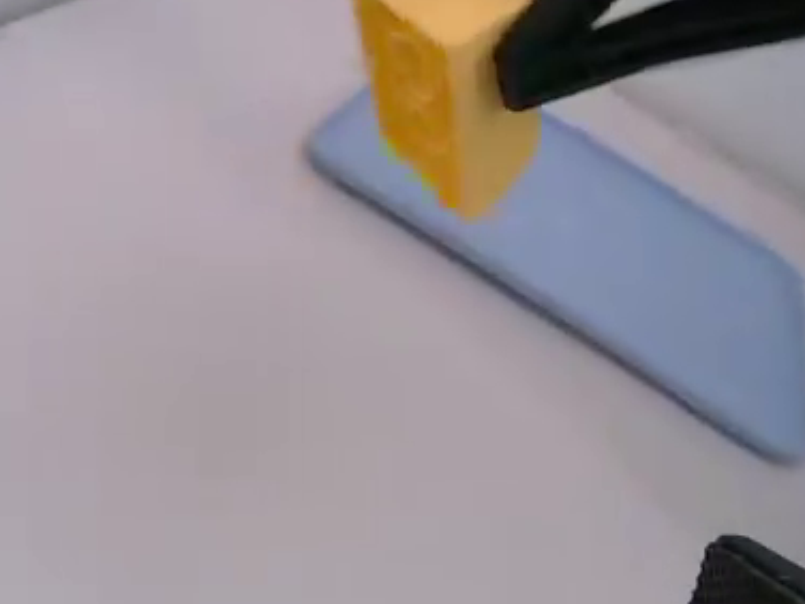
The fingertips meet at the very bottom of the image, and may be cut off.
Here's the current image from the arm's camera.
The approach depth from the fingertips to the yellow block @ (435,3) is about 7.6 centimeters.
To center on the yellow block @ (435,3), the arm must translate right.
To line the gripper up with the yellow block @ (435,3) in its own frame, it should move 2.4 centimeters right and 5.3 centimeters up.
